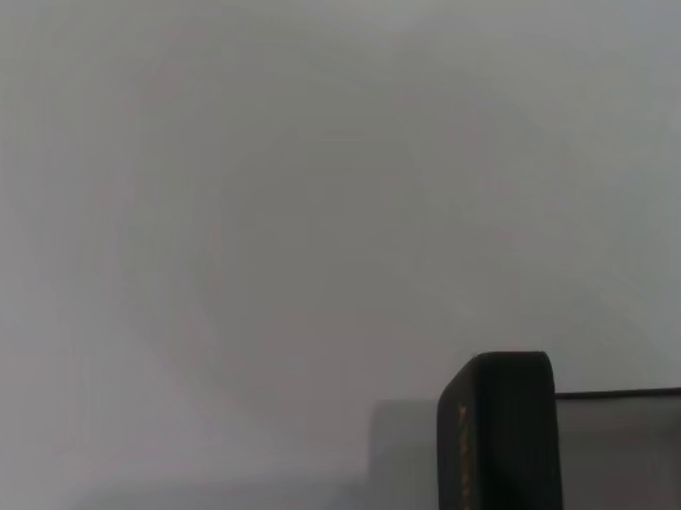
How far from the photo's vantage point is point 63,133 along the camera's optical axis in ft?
1.160

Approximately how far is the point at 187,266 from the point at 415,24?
0.148 m

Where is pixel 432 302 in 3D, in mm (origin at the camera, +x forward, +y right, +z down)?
(326, 37, 19)

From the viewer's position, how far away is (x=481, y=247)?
1.091 feet

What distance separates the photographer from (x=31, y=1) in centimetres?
37.5

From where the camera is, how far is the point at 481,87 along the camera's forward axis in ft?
1.160

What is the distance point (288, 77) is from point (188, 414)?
152mm

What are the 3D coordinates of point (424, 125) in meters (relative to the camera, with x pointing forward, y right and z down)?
(0.349, 0.036, -0.055)

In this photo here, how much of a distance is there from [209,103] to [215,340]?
4.20 inches

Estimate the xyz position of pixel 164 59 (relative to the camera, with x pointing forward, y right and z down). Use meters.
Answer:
(0.363, -0.079, -0.088)

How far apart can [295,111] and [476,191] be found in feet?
0.280

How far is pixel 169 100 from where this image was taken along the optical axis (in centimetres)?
35.7

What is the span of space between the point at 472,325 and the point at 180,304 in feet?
0.385

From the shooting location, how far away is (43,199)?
0.345 meters

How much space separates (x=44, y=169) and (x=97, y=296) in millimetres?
64

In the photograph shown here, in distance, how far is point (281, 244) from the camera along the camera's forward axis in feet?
1.099

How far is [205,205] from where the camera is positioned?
0.341m

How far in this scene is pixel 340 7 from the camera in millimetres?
368
